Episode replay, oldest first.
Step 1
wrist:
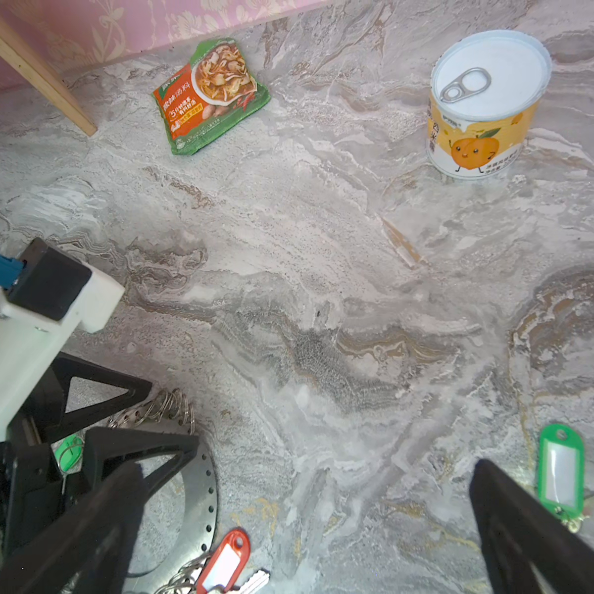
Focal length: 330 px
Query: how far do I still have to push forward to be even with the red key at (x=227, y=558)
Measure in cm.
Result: 6.9 cm
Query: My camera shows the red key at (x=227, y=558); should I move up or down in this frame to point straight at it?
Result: Down
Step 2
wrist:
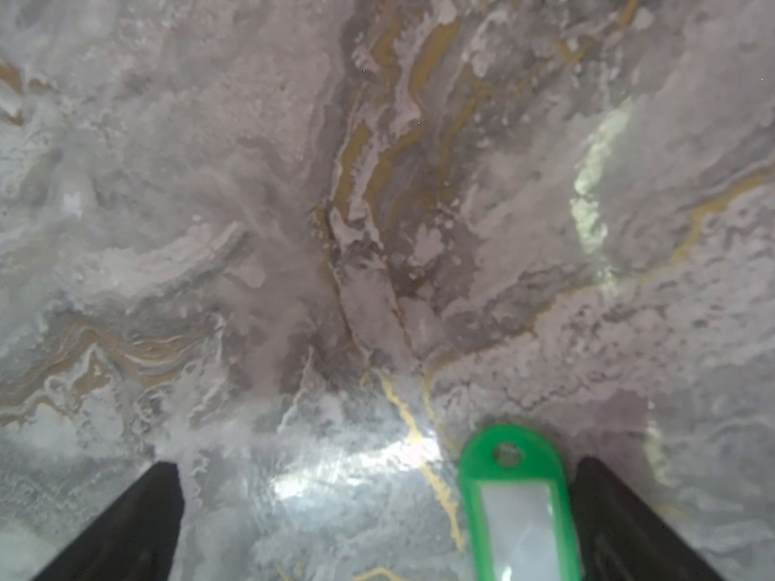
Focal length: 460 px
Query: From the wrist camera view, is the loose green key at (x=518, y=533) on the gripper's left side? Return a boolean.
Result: False
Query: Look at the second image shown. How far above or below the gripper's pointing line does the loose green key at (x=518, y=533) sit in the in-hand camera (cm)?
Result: Down by 1.5 cm
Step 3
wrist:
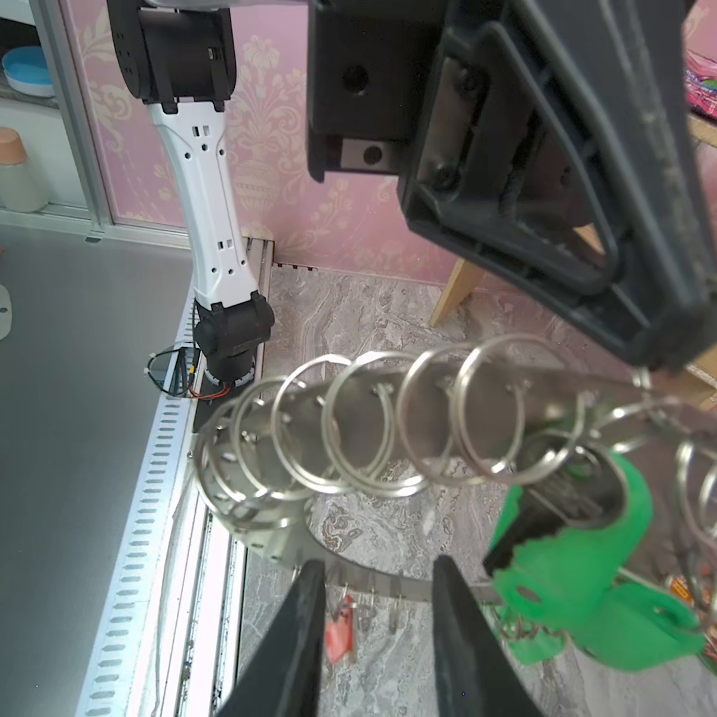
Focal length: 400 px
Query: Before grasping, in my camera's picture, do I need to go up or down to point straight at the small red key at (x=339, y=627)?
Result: Down
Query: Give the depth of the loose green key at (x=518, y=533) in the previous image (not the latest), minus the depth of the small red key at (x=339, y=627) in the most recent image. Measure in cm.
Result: -32.2 cm
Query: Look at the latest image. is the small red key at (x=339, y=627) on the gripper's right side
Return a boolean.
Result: False
